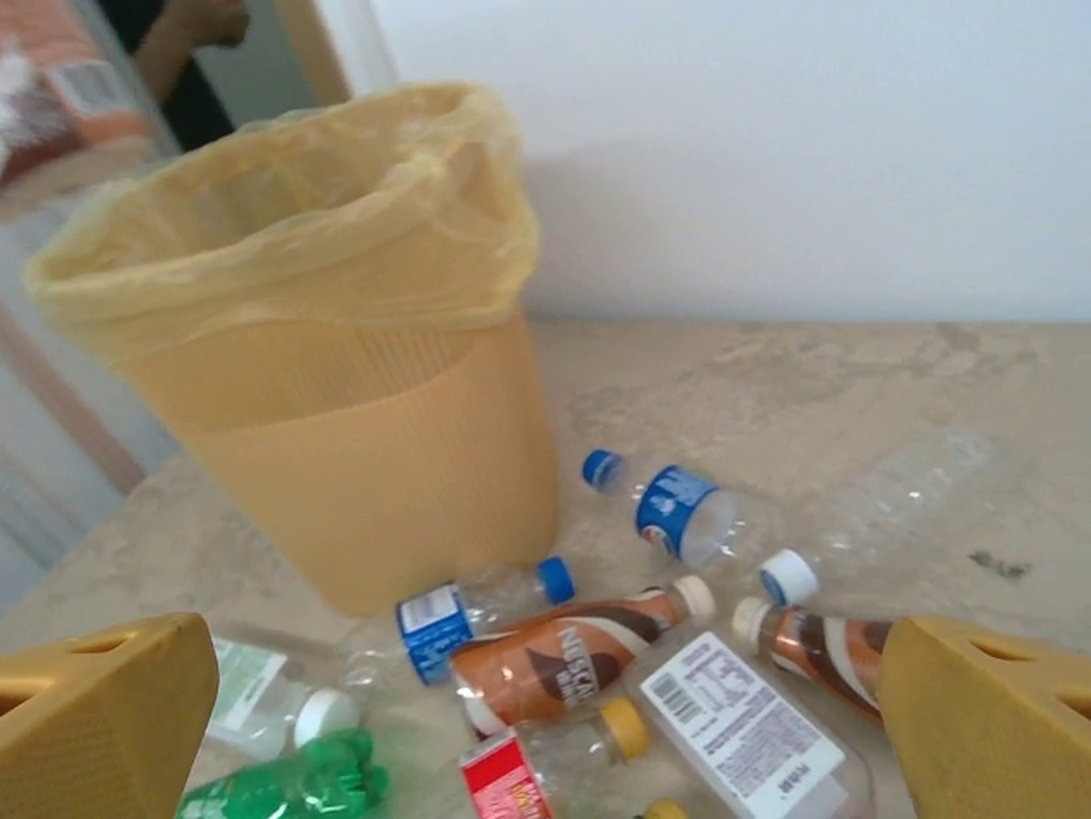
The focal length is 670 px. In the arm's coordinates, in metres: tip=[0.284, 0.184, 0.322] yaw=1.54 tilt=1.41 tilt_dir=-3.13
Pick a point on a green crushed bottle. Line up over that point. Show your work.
Green crushed bottle: pixel (328, 780)
Where the gripper would land: below the picture
Error right in the picture ≈ -0.188 m
Error up in the picture ≈ 0.113 m
Picture right, in the arm's axes = (cos(yaw), sin(yaw)) = (cos(1.54), sin(1.54)) = (0.031, 1.000)
Picture up, in the arm's axes = (-sin(yaw), cos(yaw)) = (-1.000, 0.031)
Move = error right * picture right + error up * picture up = -0.188 * (0.031, 1.000) + 0.113 * (-1.000, 0.031) = (-0.119, -0.184) m
Target = tip + move = (0.284, 0.184) + (-0.119, -0.184) = (0.165, 0.000) m
Length of the move = sqrt((-0.119)^2 + (-0.184)^2) = 0.219 m
Lined up before moving (within 0.02 m)? 0.219 >= 0.02, so no
